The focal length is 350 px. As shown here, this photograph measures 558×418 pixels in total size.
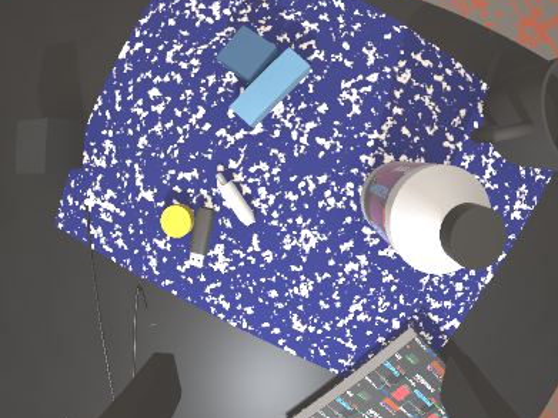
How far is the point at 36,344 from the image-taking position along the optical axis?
12.78 inches

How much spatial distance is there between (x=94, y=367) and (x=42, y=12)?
38.6 cm

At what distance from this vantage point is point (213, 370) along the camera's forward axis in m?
0.31

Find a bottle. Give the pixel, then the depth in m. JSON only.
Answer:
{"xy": [434, 216], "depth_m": 0.157}

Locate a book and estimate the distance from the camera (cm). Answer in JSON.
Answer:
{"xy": [374, 408], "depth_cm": 28.4}

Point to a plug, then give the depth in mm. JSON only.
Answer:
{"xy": [236, 200], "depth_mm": 273}

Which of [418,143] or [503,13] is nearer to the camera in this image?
[418,143]

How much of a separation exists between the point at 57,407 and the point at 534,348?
596 millimetres

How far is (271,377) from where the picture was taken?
309 millimetres

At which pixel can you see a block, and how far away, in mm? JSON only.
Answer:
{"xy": [270, 87], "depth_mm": 248}

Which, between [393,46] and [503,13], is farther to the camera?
[503,13]

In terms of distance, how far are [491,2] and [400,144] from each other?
3.345 ft

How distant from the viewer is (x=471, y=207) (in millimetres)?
136

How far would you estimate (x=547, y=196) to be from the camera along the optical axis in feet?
0.87

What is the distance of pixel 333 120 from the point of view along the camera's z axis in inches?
10.67

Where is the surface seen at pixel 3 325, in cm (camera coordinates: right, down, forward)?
(-35.3, 12.3, 32.5)

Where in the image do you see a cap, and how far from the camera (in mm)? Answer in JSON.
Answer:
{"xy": [177, 220], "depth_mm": 279}

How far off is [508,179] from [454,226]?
188 mm

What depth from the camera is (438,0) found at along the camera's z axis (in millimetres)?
858

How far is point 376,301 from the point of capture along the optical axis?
0.29 meters

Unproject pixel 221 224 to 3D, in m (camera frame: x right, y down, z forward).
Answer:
(-0.048, 0.012, 0.289)
